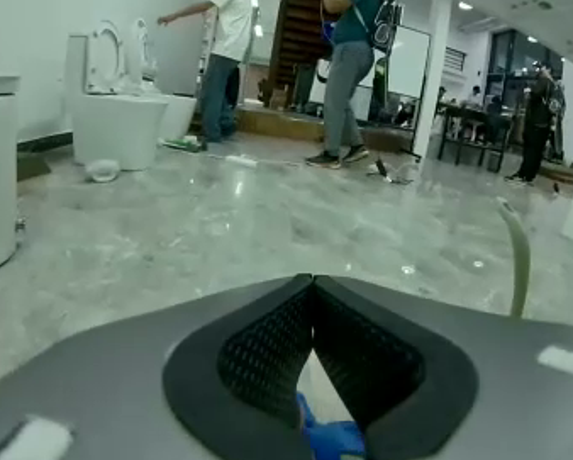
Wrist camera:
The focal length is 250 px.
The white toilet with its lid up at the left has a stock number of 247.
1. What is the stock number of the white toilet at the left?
247
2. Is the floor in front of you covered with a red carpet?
No, it's a shiny, pale floor.
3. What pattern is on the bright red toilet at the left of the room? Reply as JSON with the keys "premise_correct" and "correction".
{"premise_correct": false, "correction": "The toilet at the left is plain white, not bright red."}
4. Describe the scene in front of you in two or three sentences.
A dark gripper fills the bottom of the view, with something bright blue visible between its jaws. Beyond it is a shiny, pale floor in a large indoor room, with white toilets on the left and several people standing in the background. A table with people around it can be seen farther back on the right.
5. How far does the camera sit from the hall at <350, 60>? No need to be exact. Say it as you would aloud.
one hundred thirty-nine centimetres
